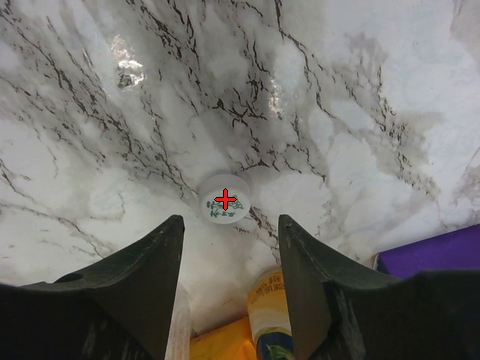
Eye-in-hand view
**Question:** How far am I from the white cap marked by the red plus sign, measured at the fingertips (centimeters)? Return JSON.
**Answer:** {"value_cm": 1.7}

